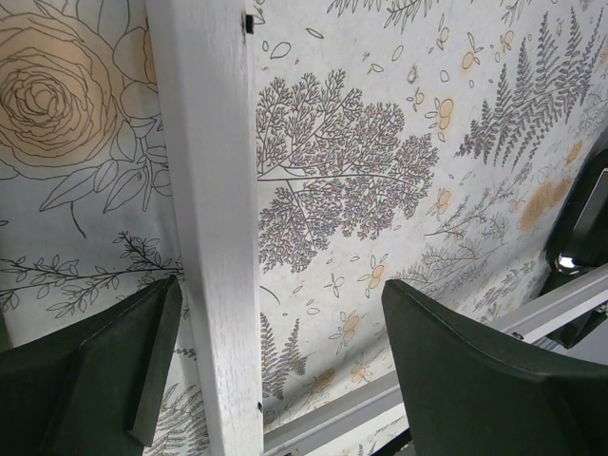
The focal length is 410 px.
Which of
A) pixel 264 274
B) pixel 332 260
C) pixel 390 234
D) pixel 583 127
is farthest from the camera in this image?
pixel 583 127

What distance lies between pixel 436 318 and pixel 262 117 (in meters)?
0.089

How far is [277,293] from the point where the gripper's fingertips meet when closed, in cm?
4.6

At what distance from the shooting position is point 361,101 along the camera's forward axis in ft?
0.564

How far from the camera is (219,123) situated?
11.5 cm

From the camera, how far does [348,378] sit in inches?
11.06

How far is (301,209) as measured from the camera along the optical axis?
0.585 ft

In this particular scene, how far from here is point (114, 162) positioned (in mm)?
120

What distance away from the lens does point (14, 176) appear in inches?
4.12

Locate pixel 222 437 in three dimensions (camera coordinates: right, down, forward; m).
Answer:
(-0.037, 0.095, 0.181)

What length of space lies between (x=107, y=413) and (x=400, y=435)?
1.302 ft

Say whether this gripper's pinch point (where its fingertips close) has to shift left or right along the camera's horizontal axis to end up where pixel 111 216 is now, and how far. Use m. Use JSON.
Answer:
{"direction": "left", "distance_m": 0.052}

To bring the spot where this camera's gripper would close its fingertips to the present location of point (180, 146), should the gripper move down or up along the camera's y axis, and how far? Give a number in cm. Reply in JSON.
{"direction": "up", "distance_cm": 4.4}

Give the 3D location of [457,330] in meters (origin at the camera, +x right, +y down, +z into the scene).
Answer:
(0.035, 0.023, 0.094)

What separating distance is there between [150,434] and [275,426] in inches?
5.92

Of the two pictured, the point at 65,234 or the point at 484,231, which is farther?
the point at 484,231

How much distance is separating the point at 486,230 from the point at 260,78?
238mm

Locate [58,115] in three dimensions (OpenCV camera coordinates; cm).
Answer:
(-6.5, -3.0, 10.5)

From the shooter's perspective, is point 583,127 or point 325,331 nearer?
point 325,331

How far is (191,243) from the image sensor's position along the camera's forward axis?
0.132 m

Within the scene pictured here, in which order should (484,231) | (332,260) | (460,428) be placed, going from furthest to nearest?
(484,231) > (332,260) > (460,428)

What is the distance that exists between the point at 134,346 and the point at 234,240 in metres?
0.047

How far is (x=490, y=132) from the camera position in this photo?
25.1cm

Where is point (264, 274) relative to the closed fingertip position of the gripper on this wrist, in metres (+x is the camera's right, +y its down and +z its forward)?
(-0.009, 0.000, 0.033)

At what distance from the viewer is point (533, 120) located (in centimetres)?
27.9

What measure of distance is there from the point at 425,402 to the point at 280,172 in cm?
9.6

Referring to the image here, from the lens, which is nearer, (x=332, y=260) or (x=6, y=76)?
(x=6, y=76)
